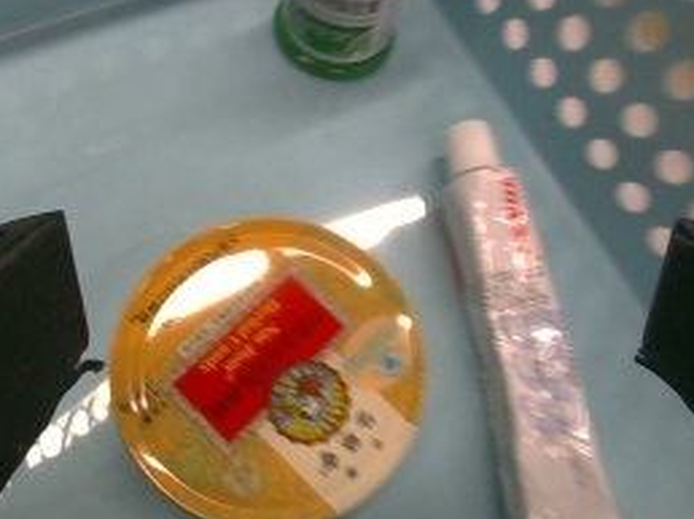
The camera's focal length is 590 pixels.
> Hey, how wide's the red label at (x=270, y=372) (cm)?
Approximately 1.5cm.
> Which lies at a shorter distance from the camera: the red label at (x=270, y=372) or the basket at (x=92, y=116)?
The nearer one is the red label.
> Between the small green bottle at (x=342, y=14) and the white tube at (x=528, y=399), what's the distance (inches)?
Around 4.5in, point to point.
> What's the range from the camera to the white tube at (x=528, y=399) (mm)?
Its depth is about 141mm.
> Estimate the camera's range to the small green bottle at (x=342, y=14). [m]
Looks like 0.161m.
